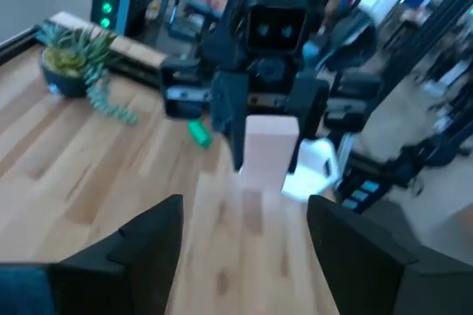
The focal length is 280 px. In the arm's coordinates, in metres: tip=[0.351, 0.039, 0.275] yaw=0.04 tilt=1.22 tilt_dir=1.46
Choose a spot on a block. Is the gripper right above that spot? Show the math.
Block: at (269, 157)
Going straight down, the gripper lands: below the picture
Offset right in the picture ≈ 0.029 m
Offset up in the picture ≈ 0.066 m
Picture right, in the arm's axes = (cos(yaw), sin(yaw)) = (cos(0.04), sin(0.04)) = (0.999, 0.040)
Picture up, in the arm's axes = (-sin(yaw), cos(yaw)) = (-0.040, 0.999)
Move = offset right × picture right + offset up × picture up = 0.029 × (0.999, 0.040) + 0.066 × (-0.040, 0.999) = (0.026, 0.067) m
Target = tip + move = (0.351, 0.039) + (0.026, 0.067) = (0.377, 0.106) m
Distance to move = √(0.026² + 0.067²) = 0.072 m
Lined up (within 0.02 m)? 0.072 ≥ 0.02, so no
